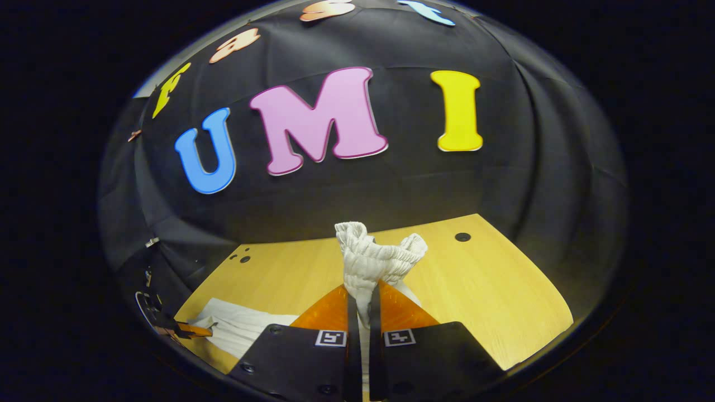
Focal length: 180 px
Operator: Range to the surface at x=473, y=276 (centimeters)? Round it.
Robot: The depth is 25 cm.
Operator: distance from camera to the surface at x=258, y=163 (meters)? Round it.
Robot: Approximately 0.45 m.
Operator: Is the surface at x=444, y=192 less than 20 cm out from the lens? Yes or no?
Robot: No
